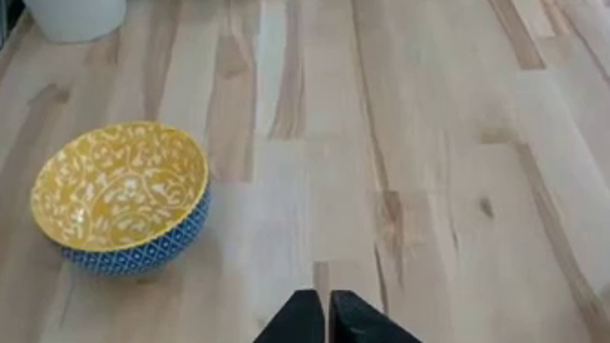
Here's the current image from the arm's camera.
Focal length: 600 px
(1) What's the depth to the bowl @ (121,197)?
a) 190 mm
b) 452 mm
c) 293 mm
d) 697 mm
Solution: b
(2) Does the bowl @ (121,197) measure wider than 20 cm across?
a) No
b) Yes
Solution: a
